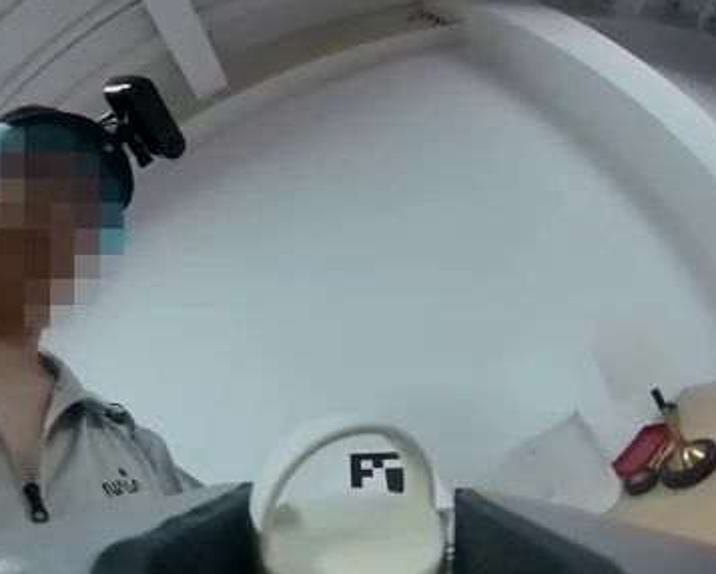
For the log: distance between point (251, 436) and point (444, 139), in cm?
roughly 117.8 centimeters
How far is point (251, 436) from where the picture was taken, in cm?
Somewhere near 70.0 centimeters.
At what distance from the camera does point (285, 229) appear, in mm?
975 millimeters or so.
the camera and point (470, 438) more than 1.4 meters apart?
no
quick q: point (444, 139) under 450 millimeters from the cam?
no
